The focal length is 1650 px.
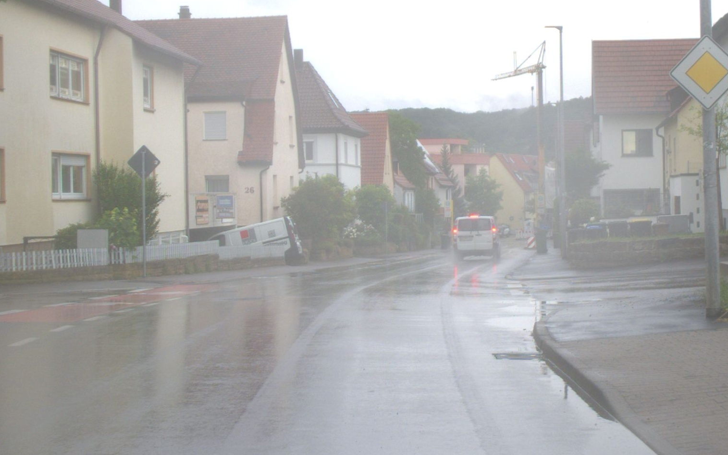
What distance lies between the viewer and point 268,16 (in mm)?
74608

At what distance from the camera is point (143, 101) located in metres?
50.3

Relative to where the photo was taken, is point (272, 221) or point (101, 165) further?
point (272, 221)

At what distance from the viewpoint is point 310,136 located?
78.3 meters

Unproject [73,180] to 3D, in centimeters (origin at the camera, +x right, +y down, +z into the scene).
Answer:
(-820, -130, 4645)

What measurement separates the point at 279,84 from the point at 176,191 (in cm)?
2334

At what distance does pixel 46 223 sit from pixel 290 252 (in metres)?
16.2

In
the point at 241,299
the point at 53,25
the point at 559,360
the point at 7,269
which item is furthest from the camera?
the point at 241,299

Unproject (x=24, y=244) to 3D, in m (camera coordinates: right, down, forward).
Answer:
(-8.61, 0.43, 41.79)

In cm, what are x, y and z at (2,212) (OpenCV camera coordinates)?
(-879, -35, 4007)

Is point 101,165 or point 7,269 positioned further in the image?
point 101,165

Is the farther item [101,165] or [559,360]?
[101,165]

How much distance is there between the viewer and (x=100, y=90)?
4888 cm

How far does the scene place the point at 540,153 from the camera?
1816 centimetres

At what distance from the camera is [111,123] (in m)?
49.5

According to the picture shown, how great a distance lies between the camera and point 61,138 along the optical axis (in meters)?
44.8

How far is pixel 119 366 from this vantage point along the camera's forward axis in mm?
50292

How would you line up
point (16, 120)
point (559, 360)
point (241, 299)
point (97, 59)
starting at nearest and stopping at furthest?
point (559, 360) < point (16, 120) < point (97, 59) < point (241, 299)

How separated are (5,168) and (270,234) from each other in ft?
73.7

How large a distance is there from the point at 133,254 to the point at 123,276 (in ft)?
6.29

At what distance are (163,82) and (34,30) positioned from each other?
10.3m

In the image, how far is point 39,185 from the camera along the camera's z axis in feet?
141

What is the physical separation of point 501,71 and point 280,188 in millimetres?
52581
